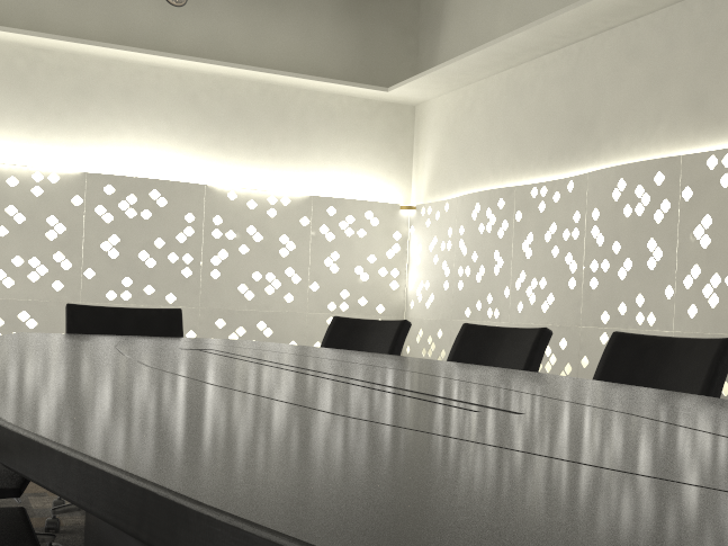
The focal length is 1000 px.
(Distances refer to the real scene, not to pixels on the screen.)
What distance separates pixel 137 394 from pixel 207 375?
0.40 m

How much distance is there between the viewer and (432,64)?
582cm

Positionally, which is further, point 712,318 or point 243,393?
point 712,318

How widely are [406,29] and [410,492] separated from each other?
559 cm

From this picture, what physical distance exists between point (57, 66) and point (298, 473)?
16.2 feet

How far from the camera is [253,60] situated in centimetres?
564

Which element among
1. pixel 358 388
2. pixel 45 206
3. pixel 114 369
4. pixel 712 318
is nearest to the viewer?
pixel 358 388

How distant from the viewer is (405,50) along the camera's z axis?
5992 mm

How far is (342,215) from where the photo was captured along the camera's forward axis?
18.5 feet

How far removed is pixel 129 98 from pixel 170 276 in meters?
0.95

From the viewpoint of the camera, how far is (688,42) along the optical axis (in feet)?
12.3

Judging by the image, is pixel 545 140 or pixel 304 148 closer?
pixel 545 140

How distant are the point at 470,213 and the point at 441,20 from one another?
1309 mm

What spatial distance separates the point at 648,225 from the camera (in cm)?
377

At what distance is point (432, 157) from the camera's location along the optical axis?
5.75 m

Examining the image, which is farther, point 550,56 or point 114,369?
point 550,56

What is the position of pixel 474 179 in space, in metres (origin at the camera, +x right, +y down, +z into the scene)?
(0.58, -0.49, 5.26)

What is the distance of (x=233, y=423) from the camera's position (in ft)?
3.24

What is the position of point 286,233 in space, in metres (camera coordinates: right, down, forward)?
(-0.42, -0.21, 5.55)

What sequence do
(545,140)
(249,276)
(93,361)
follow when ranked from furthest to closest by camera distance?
(249,276)
(545,140)
(93,361)

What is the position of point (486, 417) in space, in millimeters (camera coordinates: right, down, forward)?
(143, 168, 1154)

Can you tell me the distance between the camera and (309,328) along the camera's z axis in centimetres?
558

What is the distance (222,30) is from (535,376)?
13.1ft
